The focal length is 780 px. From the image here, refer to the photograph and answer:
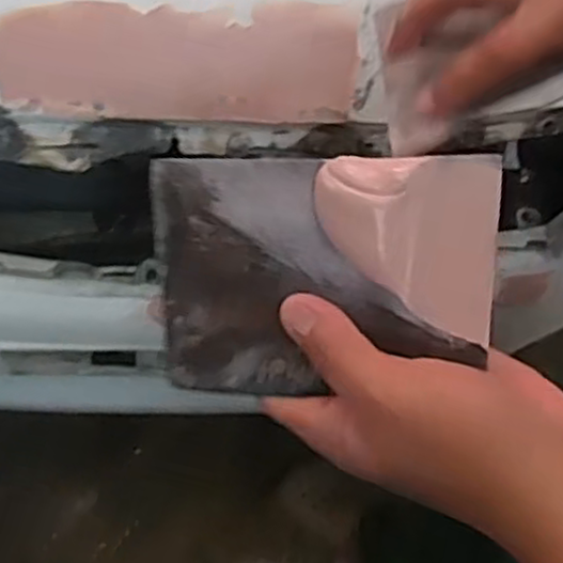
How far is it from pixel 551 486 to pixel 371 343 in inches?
3.11

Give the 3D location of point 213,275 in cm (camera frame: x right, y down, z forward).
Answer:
(-3.0, -0.4, 33.1)

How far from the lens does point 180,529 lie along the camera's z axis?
1.370 m

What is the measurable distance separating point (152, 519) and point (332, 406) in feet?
3.779

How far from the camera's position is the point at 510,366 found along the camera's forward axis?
323 millimetres

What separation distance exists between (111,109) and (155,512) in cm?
96.2

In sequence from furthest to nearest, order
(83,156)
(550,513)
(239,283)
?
1. (83,156)
2. (239,283)
3. (550,513)

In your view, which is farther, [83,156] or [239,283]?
[83,156]

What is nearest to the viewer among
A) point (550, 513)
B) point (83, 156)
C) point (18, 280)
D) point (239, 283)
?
point (550, 513)

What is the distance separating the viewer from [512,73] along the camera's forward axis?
1.216 ft

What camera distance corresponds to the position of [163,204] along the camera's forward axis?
33.6cm

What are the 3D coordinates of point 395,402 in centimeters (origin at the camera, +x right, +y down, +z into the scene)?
(4.0, 4.2, 28.9)

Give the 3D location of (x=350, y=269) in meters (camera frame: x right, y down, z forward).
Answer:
(0.027, -0.006, 0.320)

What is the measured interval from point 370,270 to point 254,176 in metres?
0.062

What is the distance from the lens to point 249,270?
0.329m

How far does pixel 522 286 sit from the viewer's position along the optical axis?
84.4 centimetres

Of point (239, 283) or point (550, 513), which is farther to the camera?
point (239, 283)

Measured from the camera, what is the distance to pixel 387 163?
308mm

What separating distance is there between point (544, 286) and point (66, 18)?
0.559 meters

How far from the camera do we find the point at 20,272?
78.8cm

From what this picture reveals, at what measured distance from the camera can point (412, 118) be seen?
15.53 inches

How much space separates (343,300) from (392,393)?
0.154 feet
